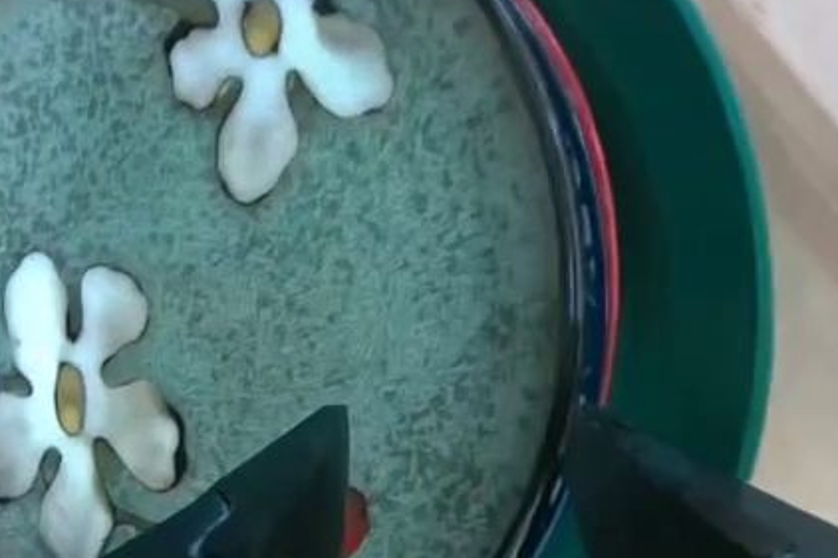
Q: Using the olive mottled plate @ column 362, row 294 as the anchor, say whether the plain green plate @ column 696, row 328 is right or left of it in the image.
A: Right.
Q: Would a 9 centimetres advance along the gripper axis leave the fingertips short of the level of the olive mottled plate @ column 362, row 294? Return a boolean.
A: False
